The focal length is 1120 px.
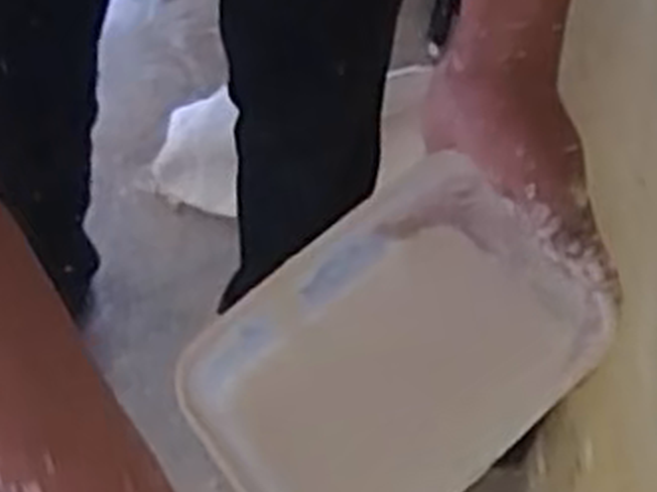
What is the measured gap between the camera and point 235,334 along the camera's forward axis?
47.5 centimetres

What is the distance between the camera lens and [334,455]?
48.1 centimetres

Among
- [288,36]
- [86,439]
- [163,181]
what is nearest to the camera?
[86,439]

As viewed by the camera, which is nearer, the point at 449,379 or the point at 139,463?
the point at 139,463

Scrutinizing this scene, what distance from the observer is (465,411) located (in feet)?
1.591

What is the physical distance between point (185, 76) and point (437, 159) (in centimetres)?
88.0

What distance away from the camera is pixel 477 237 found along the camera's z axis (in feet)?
1.717

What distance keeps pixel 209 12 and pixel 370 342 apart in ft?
3.023

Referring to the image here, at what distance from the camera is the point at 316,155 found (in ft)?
2.512

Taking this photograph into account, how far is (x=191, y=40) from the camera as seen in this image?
134.6 cm

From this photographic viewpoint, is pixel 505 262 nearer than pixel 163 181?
Yes

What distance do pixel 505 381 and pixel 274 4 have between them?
33.1 centimetres

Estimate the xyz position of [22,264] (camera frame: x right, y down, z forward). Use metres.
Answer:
(-0.118, 0.007, 0.437)

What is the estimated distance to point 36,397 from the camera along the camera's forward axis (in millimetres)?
422

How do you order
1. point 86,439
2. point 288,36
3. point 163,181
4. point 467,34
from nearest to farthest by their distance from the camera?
point 86,439 < point 467,34 < point 288,36 < point 163,181

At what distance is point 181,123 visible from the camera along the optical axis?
4.114 feet

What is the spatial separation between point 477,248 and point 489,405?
80 mm

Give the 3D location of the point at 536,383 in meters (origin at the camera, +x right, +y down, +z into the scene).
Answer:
(0.090, 0.060, 0.482)

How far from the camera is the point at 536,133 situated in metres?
0.464

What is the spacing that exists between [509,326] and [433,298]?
3.7cm

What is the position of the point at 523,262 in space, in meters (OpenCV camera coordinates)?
(0.087, 0.008, 0.500)

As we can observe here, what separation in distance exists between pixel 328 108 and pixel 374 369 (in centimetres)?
28.8
